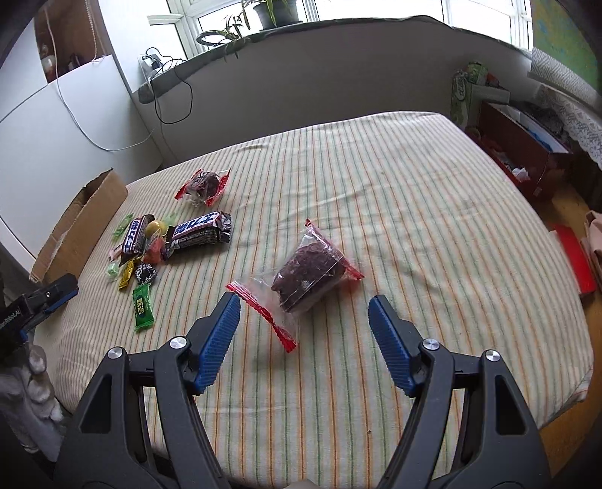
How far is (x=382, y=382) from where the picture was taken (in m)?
0.111

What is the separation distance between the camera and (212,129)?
68.7cm

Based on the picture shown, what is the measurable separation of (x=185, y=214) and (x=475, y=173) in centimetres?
34.4

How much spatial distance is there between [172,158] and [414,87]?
0.904 m

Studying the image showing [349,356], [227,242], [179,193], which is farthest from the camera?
[179,193]

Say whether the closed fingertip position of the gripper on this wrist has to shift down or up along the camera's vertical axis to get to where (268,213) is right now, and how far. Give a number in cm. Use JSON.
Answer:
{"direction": "up", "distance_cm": 6.0}

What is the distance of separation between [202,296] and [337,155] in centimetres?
21.5

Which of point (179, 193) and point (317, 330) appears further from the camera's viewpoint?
point (179, 193)

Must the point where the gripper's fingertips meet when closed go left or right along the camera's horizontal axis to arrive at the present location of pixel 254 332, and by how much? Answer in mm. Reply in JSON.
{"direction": "left", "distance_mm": 34}

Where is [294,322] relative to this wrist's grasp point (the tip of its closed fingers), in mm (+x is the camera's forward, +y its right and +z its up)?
(8, -6, -16)

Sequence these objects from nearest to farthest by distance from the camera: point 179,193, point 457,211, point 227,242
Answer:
point 457,211
point 227,242
point 179,193

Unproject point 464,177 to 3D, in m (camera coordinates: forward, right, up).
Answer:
(0.196, 0.171, 0.063)

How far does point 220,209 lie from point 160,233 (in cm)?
7.4

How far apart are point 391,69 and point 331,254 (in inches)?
28.00

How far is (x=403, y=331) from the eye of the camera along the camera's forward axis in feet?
0.264

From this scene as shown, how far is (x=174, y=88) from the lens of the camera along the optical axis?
0.564 m

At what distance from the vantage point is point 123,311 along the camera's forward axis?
0.180 meters

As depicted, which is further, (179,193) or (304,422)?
(179,193)

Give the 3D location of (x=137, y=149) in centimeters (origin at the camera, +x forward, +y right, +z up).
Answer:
(62.2, -58.3, 31.0)

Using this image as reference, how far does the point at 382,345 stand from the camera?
0.089 m

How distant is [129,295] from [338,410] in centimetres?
22.8

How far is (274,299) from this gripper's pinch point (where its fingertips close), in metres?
0.018

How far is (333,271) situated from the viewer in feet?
0.454

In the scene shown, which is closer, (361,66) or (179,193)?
(179,193)

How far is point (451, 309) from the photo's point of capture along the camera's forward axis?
0.127 m

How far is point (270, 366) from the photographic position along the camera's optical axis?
0.132 metres

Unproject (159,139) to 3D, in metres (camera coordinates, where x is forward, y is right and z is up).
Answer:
(0.690, -0.535, 0.365)
